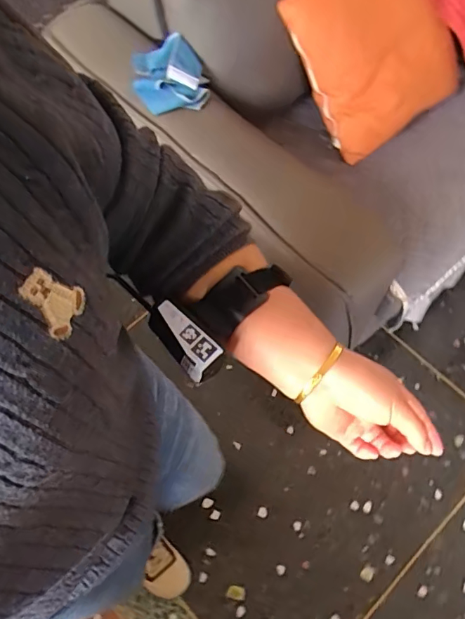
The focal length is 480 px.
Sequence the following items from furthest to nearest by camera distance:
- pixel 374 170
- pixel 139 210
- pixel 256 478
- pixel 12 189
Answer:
pixel 256 478 → pixel 374 170 → pixel 139 210 → pixel 12 189

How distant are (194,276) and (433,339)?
3.767ft

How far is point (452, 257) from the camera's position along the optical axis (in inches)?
40.19

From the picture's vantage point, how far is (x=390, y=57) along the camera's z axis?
101.4 cm

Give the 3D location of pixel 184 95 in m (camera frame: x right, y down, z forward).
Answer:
(-0.095, -0.423, 0.949)

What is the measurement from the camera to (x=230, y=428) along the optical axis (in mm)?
1267

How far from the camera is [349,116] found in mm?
1055

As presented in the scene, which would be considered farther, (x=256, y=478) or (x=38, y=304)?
(x=256, y=478)

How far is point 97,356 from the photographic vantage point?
0.234 metres

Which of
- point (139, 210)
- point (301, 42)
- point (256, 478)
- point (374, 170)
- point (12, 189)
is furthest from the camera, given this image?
point (256, 478)

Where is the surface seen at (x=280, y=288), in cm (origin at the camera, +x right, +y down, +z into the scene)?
(3.9, -1.7, 39.1)

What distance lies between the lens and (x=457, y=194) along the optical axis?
1.020 m

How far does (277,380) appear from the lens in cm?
38.9

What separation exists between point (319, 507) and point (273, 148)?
842 mm

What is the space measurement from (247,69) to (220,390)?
808 mm

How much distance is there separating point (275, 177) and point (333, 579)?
2.996ft

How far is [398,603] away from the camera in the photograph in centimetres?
109.2

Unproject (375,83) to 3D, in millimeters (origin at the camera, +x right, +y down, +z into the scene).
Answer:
(303, -479, 1021)

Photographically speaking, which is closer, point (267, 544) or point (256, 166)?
point (256, 166)

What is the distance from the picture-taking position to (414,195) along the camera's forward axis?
3.483ft

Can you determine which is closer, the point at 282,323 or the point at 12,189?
the point at 12,189

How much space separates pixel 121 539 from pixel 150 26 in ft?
3.393

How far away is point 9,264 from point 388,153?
3.541 feet
